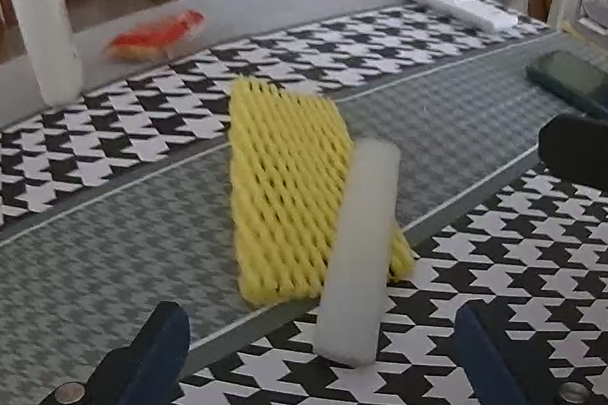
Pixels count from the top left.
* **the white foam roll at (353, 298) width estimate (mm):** 22
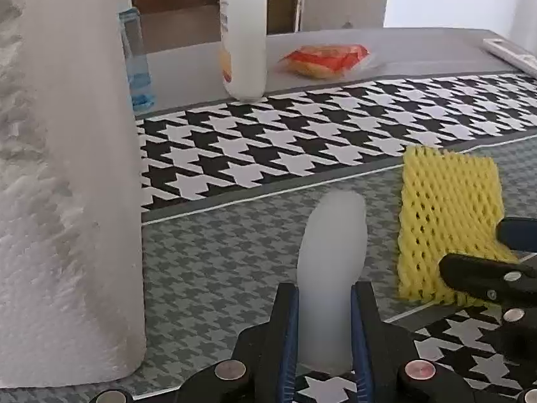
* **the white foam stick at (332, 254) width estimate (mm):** 18
